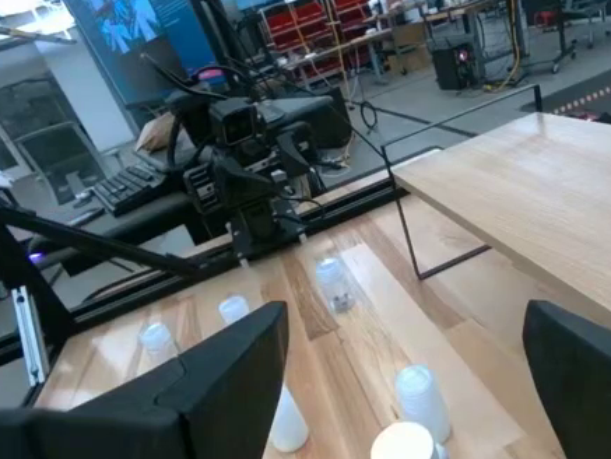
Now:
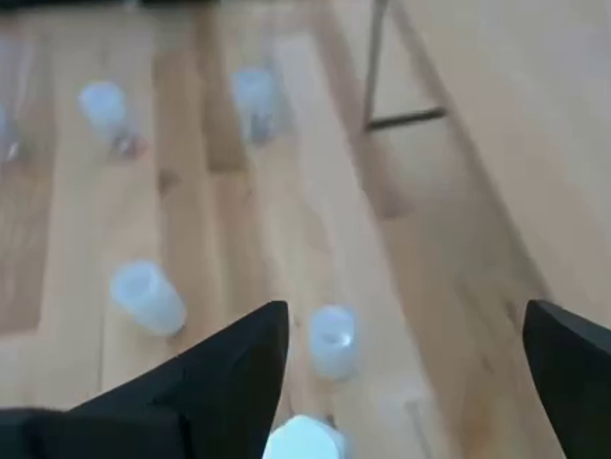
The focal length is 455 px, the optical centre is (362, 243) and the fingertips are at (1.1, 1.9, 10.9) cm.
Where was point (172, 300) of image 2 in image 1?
[296, 417]
